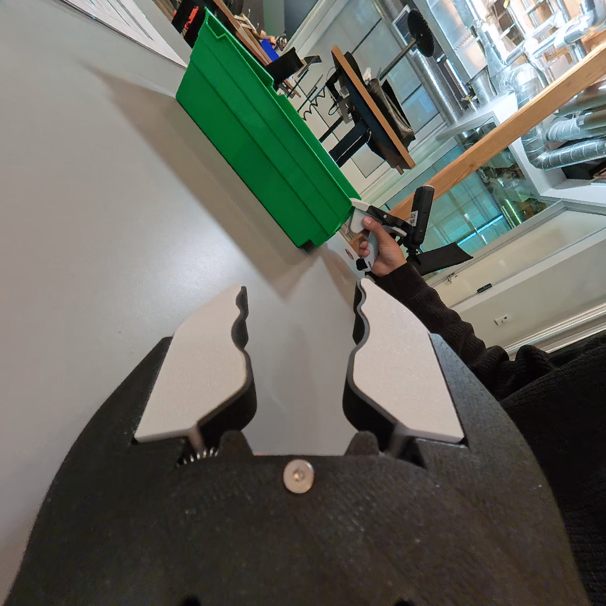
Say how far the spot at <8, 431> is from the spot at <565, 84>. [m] About 3.434 m apart.
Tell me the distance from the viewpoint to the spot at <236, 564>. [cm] The spot at <236, 564> sits about 4.0 cm away.
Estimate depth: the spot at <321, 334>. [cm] It's 29.5 cm away.
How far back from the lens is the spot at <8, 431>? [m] Roughly 0.087 m.
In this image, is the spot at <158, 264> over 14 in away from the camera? No.
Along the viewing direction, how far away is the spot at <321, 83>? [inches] Its depth is about 180.4 in.
